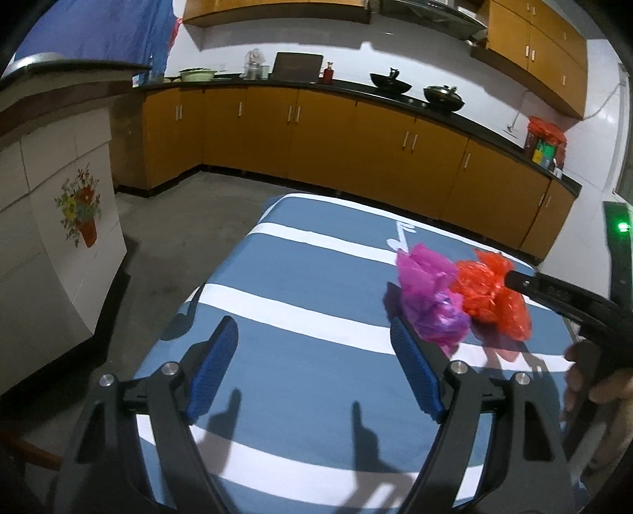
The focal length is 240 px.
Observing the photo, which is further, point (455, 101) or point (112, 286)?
point (455, 101)

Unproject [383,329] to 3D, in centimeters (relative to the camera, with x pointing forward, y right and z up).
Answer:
(21.7, 6.4, -6.7)

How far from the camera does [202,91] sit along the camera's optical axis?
134.0 cm

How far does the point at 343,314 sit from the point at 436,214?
5.227ft

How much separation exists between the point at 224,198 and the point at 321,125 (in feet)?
2.572

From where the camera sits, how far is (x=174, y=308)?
77.1 cm

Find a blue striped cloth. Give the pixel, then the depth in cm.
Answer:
[301, 285], 24.9 cm

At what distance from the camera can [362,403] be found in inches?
6.14

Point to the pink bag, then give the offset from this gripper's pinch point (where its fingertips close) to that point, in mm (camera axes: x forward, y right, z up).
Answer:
[429, 297], offset (60, 98, 2)

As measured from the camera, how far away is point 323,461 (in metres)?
0.117

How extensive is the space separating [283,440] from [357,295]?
6.33 inches

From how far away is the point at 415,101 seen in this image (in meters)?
1.309

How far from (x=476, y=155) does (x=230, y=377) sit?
171.6 centimetres

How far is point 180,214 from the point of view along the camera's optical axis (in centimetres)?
126.1

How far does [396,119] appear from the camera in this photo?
49.52 inches

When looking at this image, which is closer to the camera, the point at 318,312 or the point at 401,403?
the point at 401,403

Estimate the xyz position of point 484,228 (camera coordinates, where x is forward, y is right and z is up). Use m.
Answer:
(1.480, 1.256, 0.221)

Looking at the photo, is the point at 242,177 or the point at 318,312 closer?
the point at 318,312

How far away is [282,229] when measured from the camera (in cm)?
32.8
